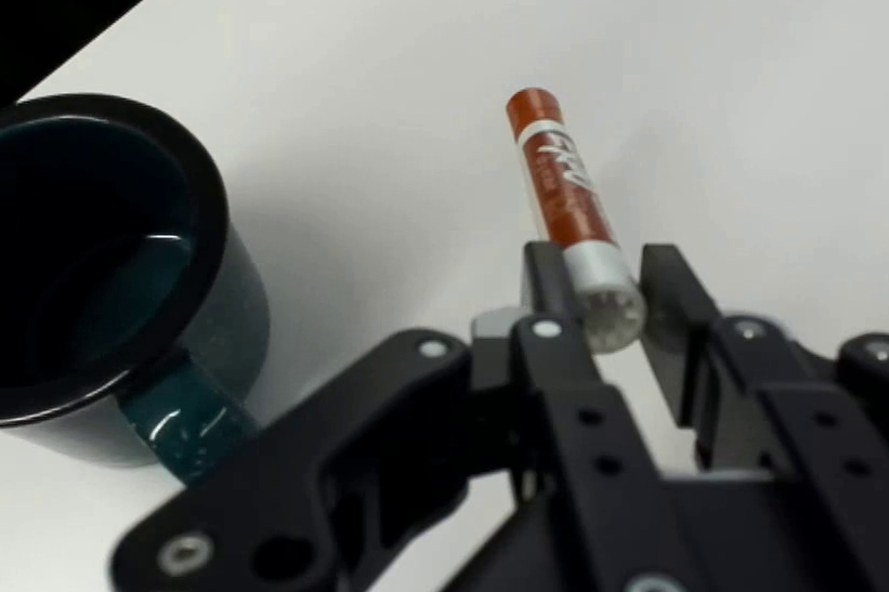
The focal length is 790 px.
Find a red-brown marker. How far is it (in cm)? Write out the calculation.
Position in the image: (565, 187)
Edges: (543, 231), (601, 207)
Apparent span = sqrt((601 - 543)**2 + (231 - 207)**2) = 63 px
Actual span ~ 1.6 cm
Distance from the camera = focal length * actual span / apparent span = 790 * 1.6 / 63 = 20.1 cm
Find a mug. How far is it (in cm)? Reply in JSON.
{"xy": [233, 319], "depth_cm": 25.2}
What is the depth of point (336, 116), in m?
0.355
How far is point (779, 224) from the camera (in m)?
0.332
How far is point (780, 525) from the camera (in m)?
0.089
